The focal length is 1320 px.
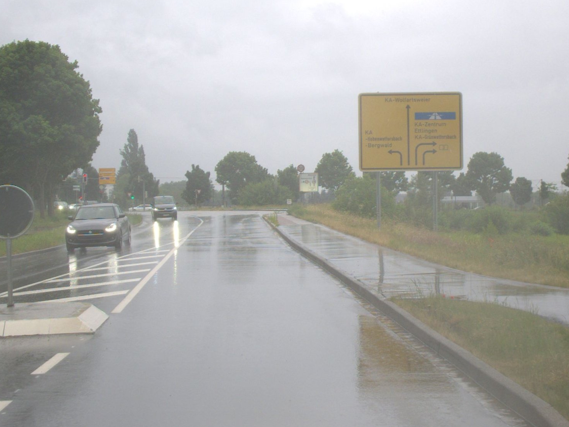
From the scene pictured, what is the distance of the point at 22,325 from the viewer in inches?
582

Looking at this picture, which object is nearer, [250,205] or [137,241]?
[137,241]

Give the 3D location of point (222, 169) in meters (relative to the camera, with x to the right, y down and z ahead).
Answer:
(-2.19, -1.53, 46.03)

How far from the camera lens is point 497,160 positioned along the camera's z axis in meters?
45.6

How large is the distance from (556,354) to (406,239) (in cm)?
2203

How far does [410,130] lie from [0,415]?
37.2 metres

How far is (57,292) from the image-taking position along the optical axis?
2215 centimetres

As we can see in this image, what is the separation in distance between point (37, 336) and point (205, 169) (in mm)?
31519

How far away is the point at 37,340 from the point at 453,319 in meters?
4.73

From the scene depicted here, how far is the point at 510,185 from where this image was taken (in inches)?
1793

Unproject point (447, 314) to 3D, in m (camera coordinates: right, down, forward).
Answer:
(1.99, 1.23, 16.13)

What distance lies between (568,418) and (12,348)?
7.44 m

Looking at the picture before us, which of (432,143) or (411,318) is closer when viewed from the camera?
(411,318)

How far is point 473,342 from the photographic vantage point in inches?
528

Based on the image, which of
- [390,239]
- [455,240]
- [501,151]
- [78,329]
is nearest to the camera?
[78,329]

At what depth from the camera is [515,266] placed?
23.5m

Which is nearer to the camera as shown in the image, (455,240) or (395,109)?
(455,240)

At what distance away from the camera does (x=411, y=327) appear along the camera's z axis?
51.0ft

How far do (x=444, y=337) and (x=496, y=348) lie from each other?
1067 mm

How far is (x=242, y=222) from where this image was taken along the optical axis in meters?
46.1

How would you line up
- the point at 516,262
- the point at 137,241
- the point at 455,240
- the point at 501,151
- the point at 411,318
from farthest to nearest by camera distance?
the point at 501,151
the point at 137,241
the point at 455,240
the point at 516,262
the point at 411,318

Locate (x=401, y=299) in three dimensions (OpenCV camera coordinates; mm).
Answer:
(1574, 1147, 17670)

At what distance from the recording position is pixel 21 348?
1446cm
